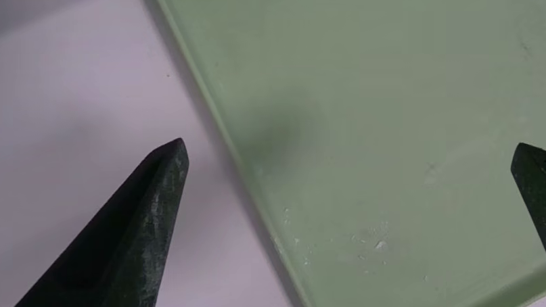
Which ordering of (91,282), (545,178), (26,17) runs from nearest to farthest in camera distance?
(91,282), (545,178), (26,17)

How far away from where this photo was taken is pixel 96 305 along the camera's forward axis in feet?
0.237

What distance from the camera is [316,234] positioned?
0.215m

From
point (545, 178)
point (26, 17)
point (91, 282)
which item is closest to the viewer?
point (91, 282)

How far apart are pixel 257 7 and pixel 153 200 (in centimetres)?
13.7

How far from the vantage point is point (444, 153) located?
0.218 metres

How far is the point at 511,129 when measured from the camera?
0.719 feet

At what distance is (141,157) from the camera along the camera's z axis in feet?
0.690

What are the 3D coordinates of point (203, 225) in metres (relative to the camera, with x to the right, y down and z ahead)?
(-0.033, 0.035, 0.213)

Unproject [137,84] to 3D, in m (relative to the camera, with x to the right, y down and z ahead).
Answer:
(-0.061, -0.031, 0.209)

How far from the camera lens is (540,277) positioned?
22.2 centimetres

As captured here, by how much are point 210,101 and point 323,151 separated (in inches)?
2.31

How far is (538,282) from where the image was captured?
0.723 ft

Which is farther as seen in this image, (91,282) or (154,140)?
(154,140)

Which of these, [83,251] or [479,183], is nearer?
[83,251]

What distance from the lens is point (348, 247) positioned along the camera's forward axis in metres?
0.216

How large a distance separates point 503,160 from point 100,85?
20.3 centimetres

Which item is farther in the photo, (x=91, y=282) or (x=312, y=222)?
(x=312, y=222)

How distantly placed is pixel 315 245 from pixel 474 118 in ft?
0.344

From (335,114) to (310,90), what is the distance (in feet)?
0.054

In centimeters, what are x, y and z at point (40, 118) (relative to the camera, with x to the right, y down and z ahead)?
(-10.4, -1.5, 20.7)

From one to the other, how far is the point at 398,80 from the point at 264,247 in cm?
10.6

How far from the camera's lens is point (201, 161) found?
212 millimetres
